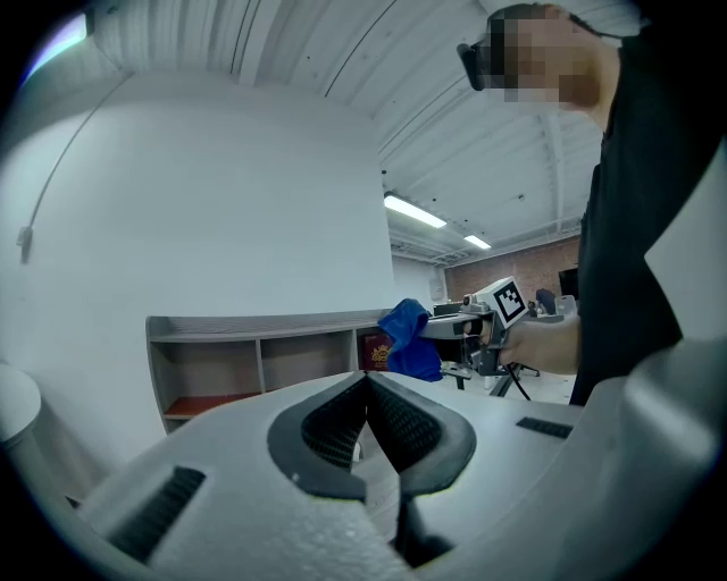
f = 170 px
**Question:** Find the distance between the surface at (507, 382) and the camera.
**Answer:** The camera sees the surface at (507, 382) at a depth of 60.3 cm.

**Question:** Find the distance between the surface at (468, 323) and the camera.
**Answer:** The camera sees the surface at (468, 323) at a depth of 23.4 cm.

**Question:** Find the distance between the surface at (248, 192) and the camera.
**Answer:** The camera sees the surface at (248, 192) at a depth of 56.8 cm.

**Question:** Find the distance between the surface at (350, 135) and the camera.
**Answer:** The camera sees the surface at (350, 135) at a depth of 95.0 cm.

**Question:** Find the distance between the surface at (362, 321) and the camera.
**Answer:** The camera sees the surface at (362, 321) at a depth of 75.4 cm.

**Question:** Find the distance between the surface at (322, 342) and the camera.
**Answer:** The camera sees the surface at (322, 342) at a depth of 65.1 cm.

